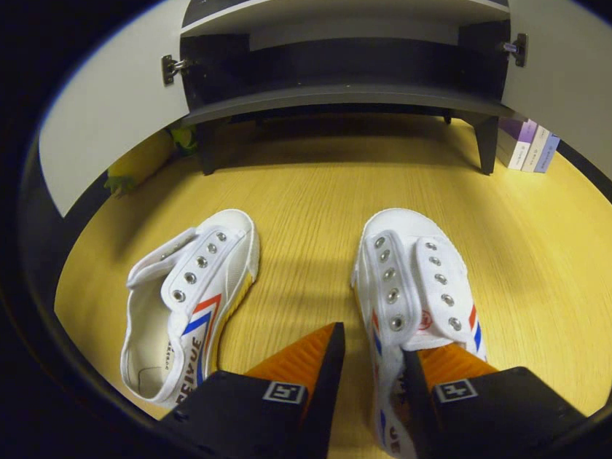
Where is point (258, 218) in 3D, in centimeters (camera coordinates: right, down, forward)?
(-5.8, -1.5, 27.3)

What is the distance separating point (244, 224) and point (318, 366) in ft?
0.503

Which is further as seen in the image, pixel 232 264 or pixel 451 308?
pixel 232 264

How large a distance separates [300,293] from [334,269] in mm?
39

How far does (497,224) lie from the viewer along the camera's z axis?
0.198 m

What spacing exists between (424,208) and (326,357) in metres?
0.210

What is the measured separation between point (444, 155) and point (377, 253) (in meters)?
0.283

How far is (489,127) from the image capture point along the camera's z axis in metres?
0.210

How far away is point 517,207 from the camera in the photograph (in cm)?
20.9

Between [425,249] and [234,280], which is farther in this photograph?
[234,280]

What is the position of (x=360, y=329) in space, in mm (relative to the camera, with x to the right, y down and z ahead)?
(38, 89, 162)

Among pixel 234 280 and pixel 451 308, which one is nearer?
pixel 451 308

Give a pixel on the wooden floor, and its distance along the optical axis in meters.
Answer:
[541, 246], 0.160 meters

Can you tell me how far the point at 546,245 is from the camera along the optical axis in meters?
0.158

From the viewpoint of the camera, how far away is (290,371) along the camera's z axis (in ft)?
0.301

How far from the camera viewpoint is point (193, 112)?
29.0 centimetres

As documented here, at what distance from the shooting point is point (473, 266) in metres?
0.174

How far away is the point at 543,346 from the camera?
9.3 centimetres
